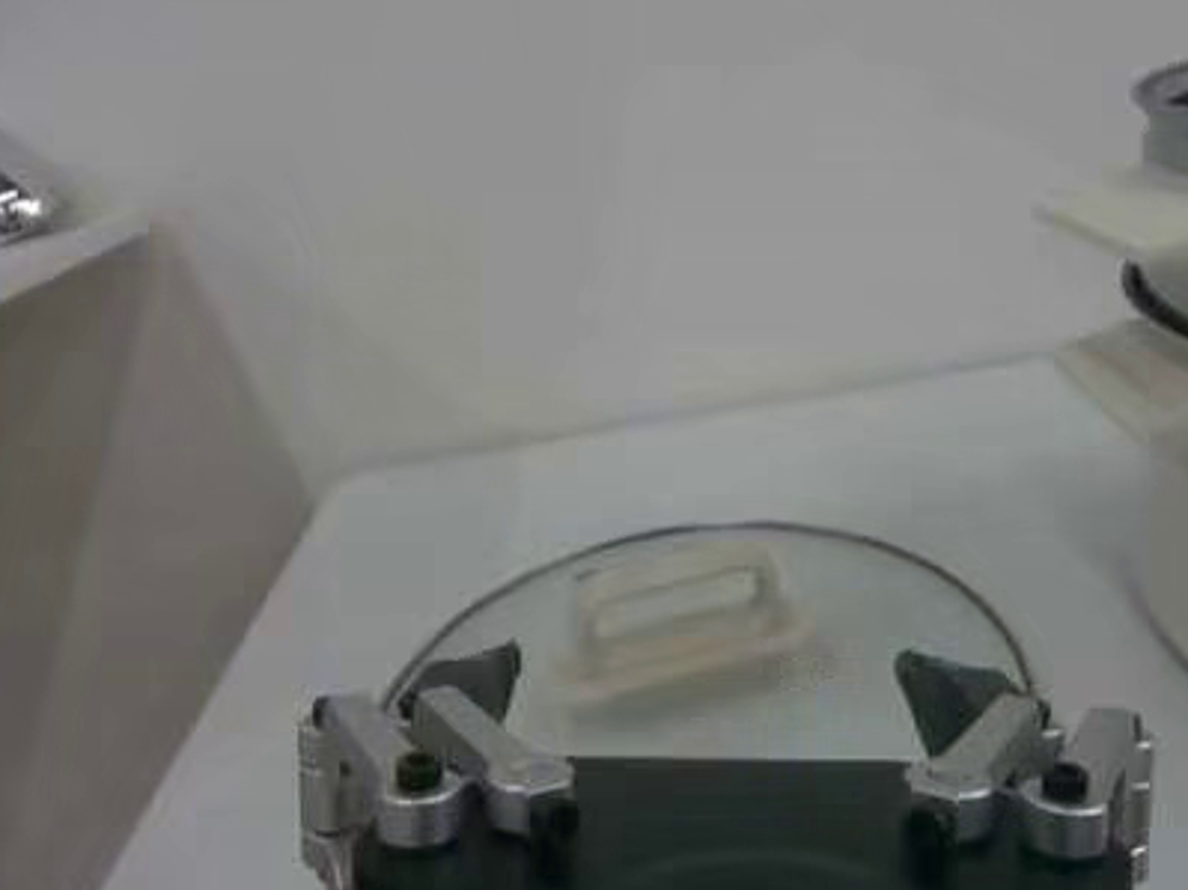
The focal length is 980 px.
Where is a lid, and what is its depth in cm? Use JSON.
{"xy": [710, 638], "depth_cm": 40.6}
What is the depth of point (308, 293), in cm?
64.6
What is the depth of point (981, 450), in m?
0.581
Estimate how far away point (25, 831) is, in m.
0.814
